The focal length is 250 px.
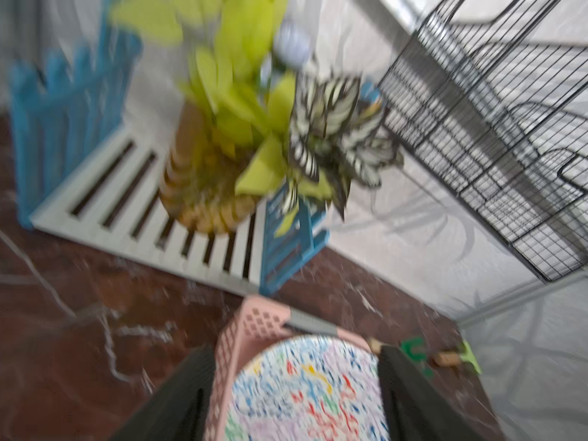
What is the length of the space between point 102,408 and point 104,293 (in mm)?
104

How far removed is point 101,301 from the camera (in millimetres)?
267

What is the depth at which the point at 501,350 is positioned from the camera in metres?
0.72

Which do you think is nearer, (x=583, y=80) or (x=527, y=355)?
(x=583, y=80)

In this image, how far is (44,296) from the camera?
0.24 meters

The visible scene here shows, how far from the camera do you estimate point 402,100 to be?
39.3 cm

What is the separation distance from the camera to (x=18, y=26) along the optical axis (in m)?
0.34

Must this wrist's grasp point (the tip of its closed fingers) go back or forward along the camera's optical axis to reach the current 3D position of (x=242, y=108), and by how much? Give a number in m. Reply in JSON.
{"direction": "forward", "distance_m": 0.103}

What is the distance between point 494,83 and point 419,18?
0.609 ft

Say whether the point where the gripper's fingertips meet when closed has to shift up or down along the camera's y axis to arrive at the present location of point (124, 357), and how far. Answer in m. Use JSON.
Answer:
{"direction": "down", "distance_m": 0.081}

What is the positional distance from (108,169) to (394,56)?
0.44 metres

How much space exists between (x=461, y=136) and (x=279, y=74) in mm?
353

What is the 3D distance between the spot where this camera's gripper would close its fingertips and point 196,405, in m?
0.04

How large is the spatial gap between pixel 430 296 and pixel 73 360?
2.734ft

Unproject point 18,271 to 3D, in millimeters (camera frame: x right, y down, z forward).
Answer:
(-269, 46, 241)

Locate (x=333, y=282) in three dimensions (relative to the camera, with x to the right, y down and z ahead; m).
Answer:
(0.084, 0.123, 0.529)

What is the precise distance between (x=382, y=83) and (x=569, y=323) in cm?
76.6

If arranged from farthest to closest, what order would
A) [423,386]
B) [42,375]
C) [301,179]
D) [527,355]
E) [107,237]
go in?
[527,355]
[107,237]
[42,375]
[301,179]
[423,386]

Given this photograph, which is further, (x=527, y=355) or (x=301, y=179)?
(x=527, y=355)

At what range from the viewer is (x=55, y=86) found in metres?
0.21

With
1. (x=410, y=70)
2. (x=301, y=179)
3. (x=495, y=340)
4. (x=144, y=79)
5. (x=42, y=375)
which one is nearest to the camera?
(x=301, y=179)

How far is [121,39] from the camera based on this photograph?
0.907ft

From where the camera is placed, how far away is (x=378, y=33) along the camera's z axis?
14.21 inches

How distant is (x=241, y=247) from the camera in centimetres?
40.1

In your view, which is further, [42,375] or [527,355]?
[527,355]

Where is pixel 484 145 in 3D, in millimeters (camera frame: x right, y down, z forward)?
(332, -123, 428)

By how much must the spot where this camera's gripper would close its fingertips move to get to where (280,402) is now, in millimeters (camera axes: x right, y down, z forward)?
(-16, 147, 191)
